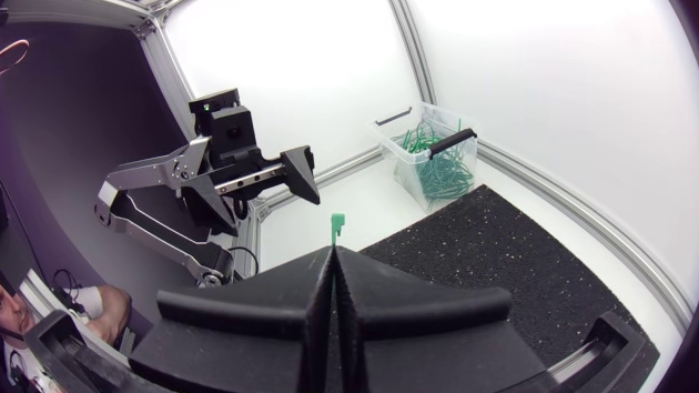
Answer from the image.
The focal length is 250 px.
### distance from the spot at 134,172 to the spot at 253,232? (in centimeters) Return JSON.
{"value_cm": 44.0}

### What's the straight distance from the spot at 251,168 over to the spot at 461,43? (in centimeters) Return JSON.
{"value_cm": 61.0}

### distance from camera to the spot at 461,43? (in centimeters) Return JSON.
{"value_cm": 52.8}

### Please report the distance between the lens and the spot at 134,172. (in centimeters) Return JSON.
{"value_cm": 29.4}

### Guess how far the spot at 381,33 is from the lens. (in centimeters) Return JSON.
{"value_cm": 67.6}

